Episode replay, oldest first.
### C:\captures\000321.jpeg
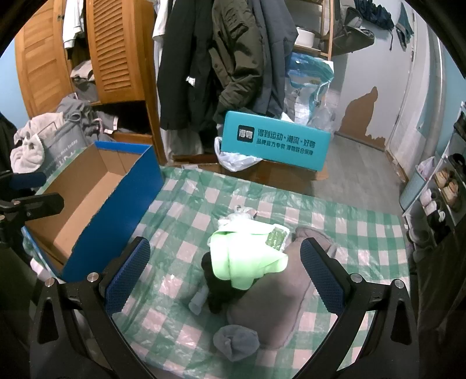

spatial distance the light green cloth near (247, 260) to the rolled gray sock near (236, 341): 12.4 cm.
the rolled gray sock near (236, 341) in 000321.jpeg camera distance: 16.3 cm.
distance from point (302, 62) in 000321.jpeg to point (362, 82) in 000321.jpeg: 115.9 cm.
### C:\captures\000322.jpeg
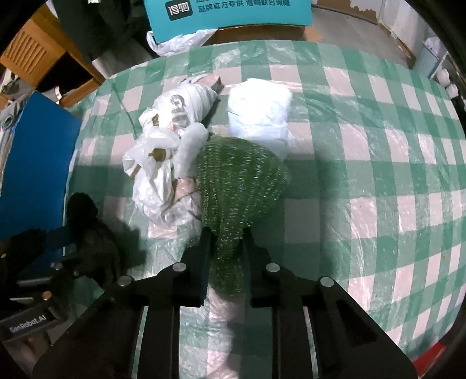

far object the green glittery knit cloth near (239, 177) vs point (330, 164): Point (330, 164).
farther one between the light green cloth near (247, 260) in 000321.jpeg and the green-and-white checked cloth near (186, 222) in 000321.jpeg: The green-and-white checked cloth.
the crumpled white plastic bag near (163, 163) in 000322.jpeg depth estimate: 11.6 cm.
